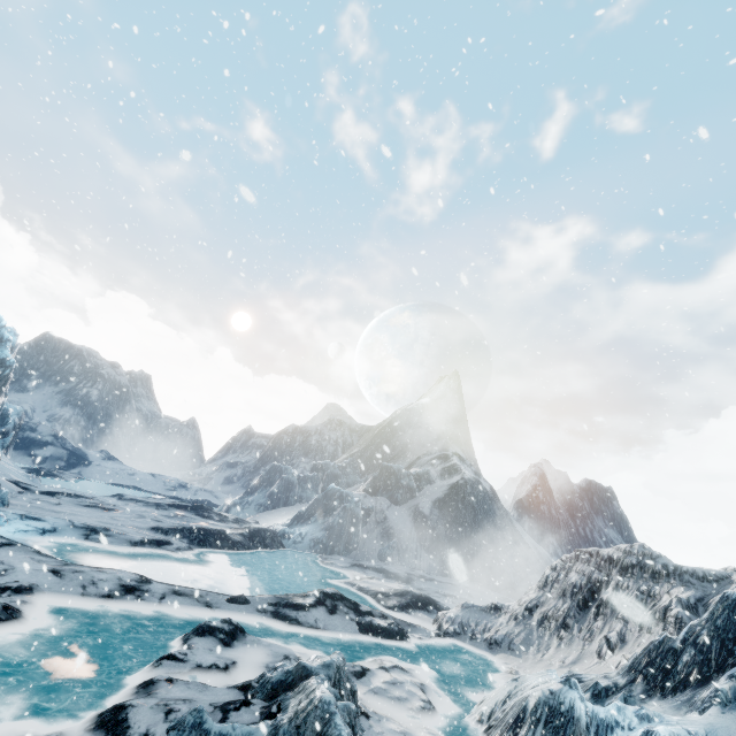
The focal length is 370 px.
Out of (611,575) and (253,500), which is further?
(253,500)

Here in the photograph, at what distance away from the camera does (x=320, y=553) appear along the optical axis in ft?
104

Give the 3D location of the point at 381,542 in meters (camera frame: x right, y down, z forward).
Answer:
(1.26, 16.66, 35.19)

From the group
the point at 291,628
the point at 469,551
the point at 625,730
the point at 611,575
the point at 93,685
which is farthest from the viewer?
the point at 469,551

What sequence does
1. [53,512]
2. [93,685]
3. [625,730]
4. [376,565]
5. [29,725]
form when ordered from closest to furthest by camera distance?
[29,725]
[93,685]
[625,730]
[53,512]
[376,565]

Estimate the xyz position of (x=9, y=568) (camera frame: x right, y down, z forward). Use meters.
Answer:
(-10.09, 5.65, 10.37)

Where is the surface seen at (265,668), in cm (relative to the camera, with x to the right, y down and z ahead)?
(-241, 705, 862)

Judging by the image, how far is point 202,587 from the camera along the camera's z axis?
1502cm

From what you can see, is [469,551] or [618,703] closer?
[618,703]

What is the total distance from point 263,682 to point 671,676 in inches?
398

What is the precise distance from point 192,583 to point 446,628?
10.7m

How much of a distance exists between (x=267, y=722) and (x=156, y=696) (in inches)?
88.1

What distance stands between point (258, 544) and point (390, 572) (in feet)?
32.3

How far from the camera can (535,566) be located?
1480 inches

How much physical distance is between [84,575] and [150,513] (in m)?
20.4

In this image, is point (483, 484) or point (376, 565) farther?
point (483, 484)

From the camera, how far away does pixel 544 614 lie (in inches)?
604

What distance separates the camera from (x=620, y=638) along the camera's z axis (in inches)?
512

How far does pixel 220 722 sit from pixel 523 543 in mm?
42128

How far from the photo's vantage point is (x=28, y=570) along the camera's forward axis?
1054cm

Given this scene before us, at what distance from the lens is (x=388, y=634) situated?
13180 mm

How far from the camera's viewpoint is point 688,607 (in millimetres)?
12641

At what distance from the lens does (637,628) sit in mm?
13039
